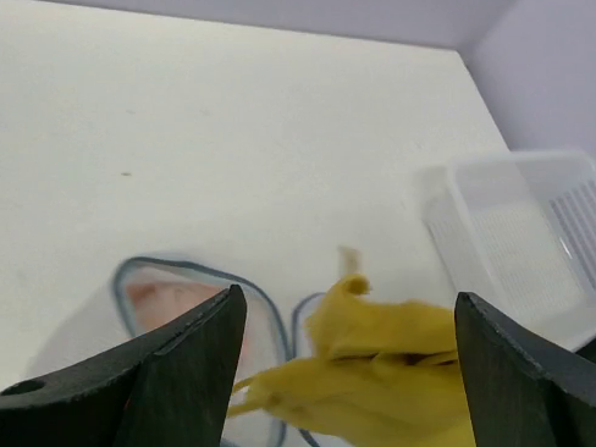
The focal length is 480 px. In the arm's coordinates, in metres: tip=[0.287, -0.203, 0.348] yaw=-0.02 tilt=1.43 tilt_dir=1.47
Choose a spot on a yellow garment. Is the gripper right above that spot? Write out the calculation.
Yellow garment: pixel (379, 386)
Where the gripper would land: (158, 432)
Gap right in the picture ≈ 0.046 m
Gap up in the picture ≈ -0.009 m (measured parallel to the ground, though from here the point appears above the landing spot)
Picture right, in the arm's axes = (cos(yaw), sin(yaw)) = (cos(-0.02), sin(-0.02)) = (1.000, -0.020)
Picture up, in the arm's axes = (-sin(yaw), cos(yaw)) = (0.020, 1.000)
Move = gap right · picture right + gap up · picture up = 0.046 · (1.000, -0.020) + (-0.009) · (0.020, 1.000) = (0.046, -0.010) m
Target = tip + move = (0.287, -0.203) + (0.046, -0.010) = (0.333, -0.213) m
Length of the move = √(0.046² + (-0.010)²) = 0.047 m
Lined up (within 0.02 m)? 0.047 ≥ 0.02, so no
